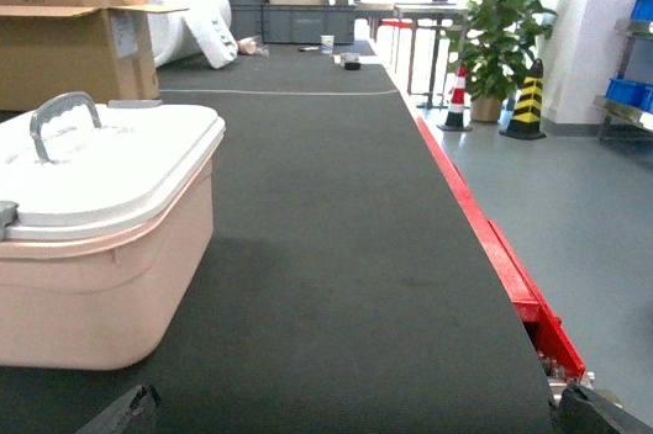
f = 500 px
* **the box at [79, 278] left/right of gripper:** Left
* **depth to the box at [79, 278]:** 35 centimeters
